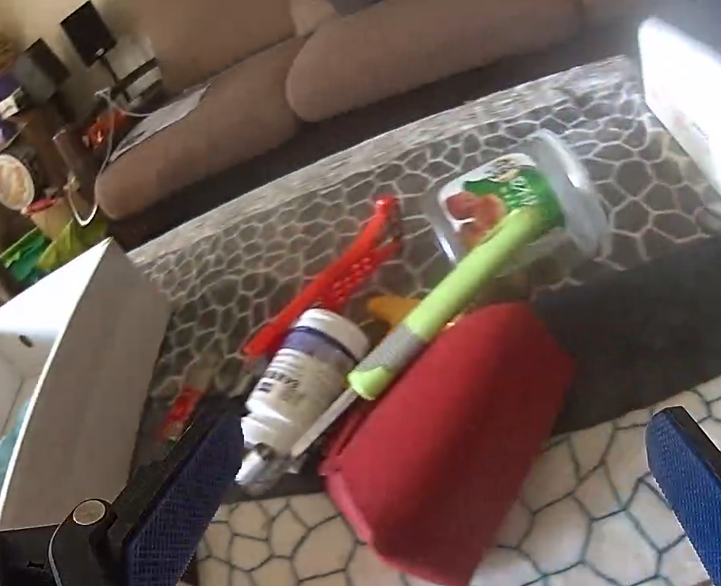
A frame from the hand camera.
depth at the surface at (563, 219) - 0.234 m.
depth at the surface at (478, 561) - 0.179 m.
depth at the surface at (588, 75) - 0.438 m.
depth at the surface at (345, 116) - 0.978 m.
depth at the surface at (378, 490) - 0.172 m.
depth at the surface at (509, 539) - 0.198 m.
